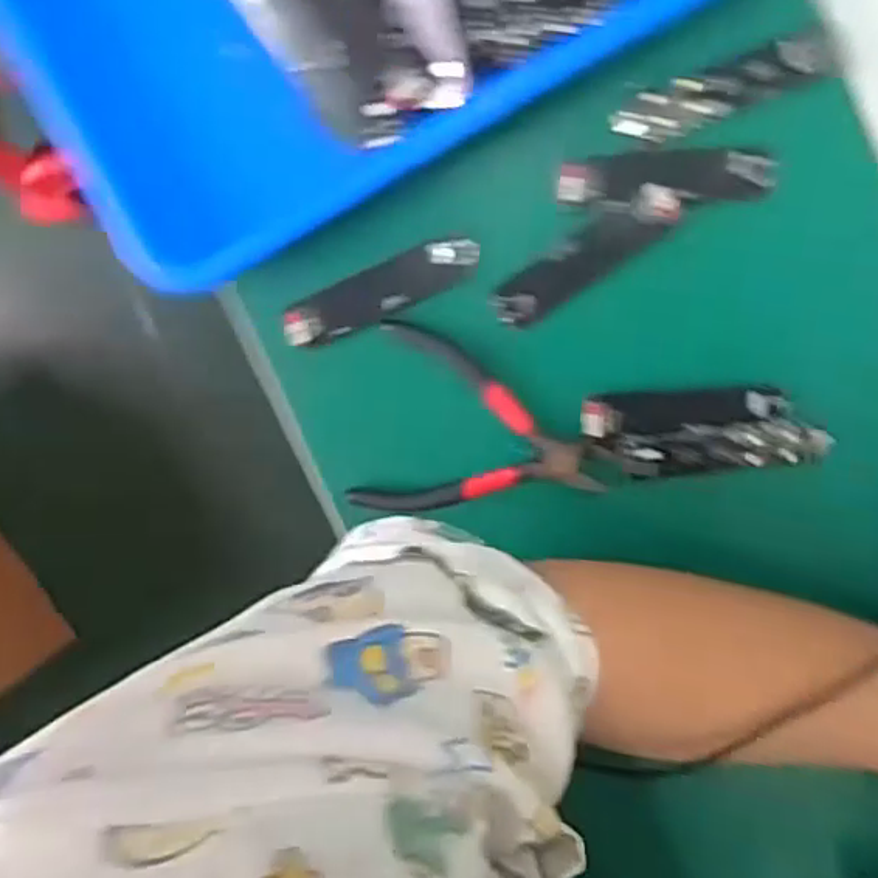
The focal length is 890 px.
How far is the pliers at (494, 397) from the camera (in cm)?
42.5
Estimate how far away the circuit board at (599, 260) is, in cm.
40.8
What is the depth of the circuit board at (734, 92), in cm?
39.2
